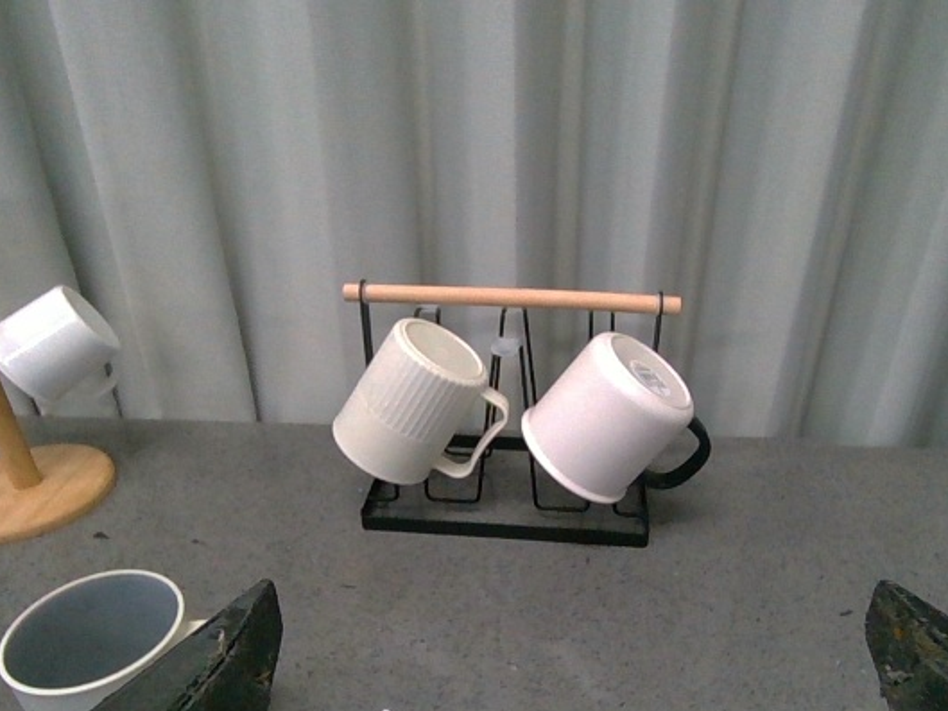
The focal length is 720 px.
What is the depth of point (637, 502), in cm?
59.2
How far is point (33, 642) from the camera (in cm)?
35.3
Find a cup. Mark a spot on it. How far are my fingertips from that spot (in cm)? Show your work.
Where the fingertips would meet: at (557, 598), depth ≈ 10.0 cm
Cup: at (422, 384), depth ≈ 48.0 cm
Forward = object depth − fingertip depth = 48.0 − 10.0 = 38.0 cm
Right of the fingertips ≈ -6.1 cm
Down from the fingertips ≈ -5.9 cm
Distance = √(forward² + right² + down²) = √(38.0² + (-6.1)² + (-5.9)²) = 38.9 cm
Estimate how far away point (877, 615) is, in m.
0.097
